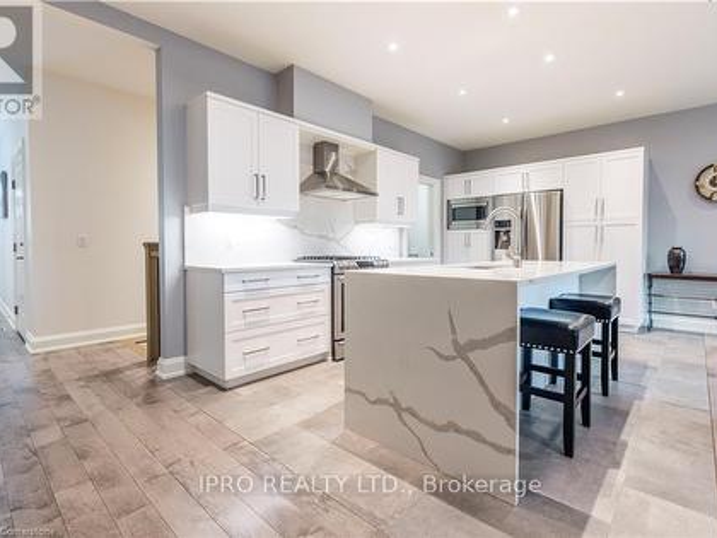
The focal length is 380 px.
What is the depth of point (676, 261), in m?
4.45
